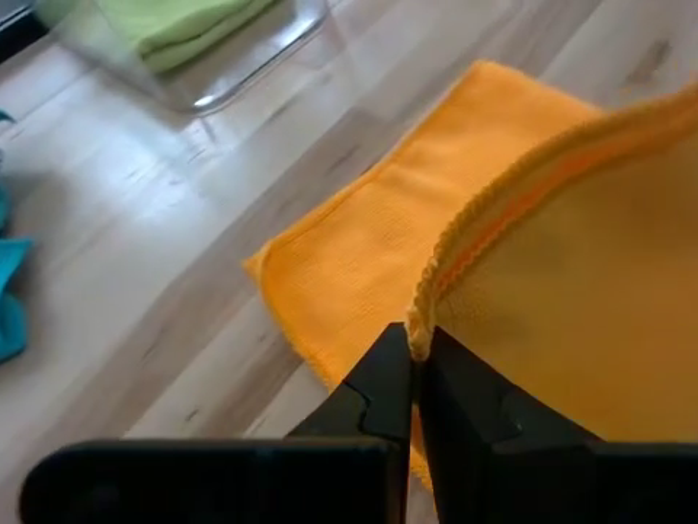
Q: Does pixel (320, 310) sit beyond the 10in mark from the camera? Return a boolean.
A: false
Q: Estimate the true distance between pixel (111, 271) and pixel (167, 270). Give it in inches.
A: The distance is about 1.4in.
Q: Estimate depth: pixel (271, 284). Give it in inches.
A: I'd estimate 9.2in.
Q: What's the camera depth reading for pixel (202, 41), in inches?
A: Around 14.0in.
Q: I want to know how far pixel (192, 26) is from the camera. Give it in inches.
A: Approximately 13.7in.
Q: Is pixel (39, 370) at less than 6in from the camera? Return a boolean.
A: false
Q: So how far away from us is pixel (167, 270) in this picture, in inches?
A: Close to 10.1in.
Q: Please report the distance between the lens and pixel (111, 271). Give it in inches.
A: Estimated at 10.4in.
